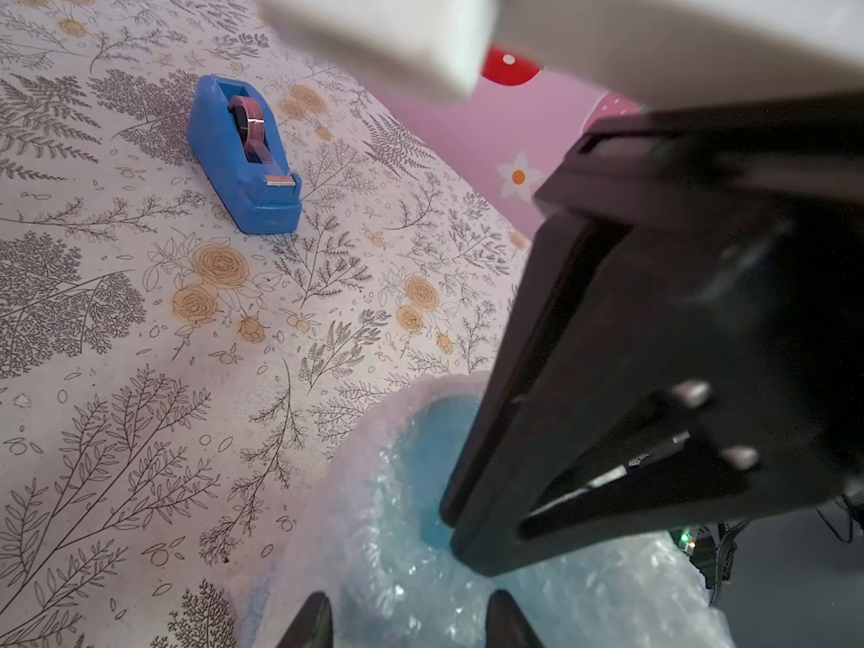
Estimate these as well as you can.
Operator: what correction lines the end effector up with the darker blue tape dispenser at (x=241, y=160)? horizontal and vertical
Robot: Move 12.5cm left and 6.9cm up.
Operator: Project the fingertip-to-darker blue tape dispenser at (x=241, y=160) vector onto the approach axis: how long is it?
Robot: That'd be 27.2cm.
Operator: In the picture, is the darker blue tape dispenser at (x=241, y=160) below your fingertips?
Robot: No.
